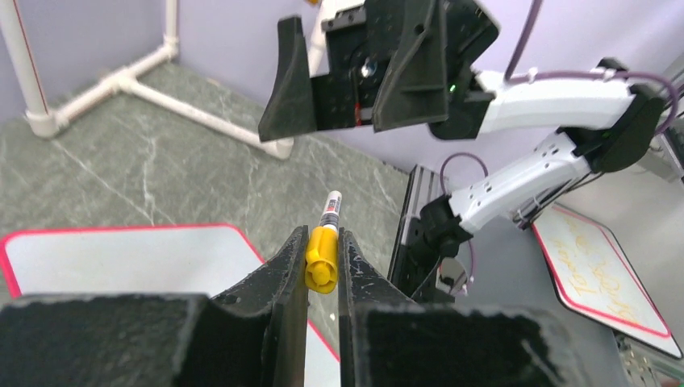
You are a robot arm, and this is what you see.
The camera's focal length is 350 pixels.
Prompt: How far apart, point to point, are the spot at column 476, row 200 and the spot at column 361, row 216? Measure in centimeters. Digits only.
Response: 24.3

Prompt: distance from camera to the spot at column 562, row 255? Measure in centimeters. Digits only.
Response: 81.7

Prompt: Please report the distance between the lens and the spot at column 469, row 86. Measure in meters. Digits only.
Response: 0.379

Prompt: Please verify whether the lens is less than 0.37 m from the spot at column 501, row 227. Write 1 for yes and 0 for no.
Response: 0

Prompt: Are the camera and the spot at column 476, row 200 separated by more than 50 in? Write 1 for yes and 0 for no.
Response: 0

